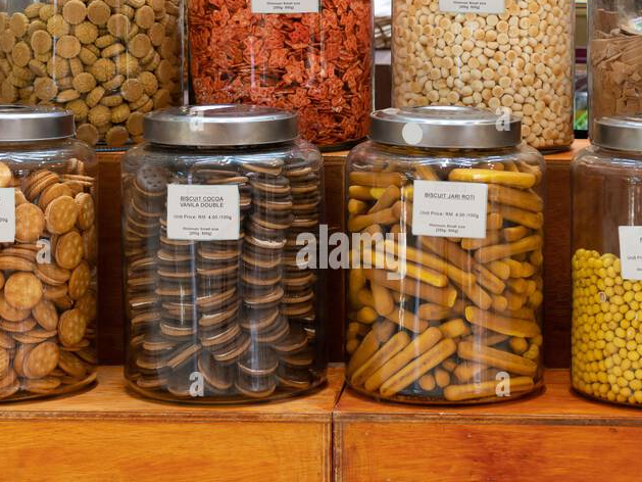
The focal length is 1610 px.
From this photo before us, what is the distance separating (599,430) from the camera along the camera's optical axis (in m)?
1.64

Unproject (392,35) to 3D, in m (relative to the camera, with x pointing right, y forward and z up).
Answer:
(0.08, 1.91, 0.24)

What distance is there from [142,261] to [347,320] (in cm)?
23

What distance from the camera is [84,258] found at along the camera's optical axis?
173 cm

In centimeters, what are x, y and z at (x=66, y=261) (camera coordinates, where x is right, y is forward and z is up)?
(-27, 169, -2)

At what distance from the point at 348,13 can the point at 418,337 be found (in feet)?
1.31

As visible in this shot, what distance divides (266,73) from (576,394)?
497mm

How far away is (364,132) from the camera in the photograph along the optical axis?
6.19 feet

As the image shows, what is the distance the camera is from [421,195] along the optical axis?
164 cm

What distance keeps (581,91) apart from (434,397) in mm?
1040

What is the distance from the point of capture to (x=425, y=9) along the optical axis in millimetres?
1818

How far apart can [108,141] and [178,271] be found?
0.27 metres

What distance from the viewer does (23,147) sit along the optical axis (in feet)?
5.58

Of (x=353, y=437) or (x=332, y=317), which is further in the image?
(x=332, y=317)

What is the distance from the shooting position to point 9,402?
66.6 inches

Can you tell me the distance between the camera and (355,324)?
173cm

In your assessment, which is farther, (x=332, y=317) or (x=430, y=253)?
(x=332, y=317)

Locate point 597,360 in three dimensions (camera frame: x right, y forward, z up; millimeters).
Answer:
(291, 1683, -126)

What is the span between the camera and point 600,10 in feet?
6.25

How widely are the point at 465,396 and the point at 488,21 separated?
0.43 metres
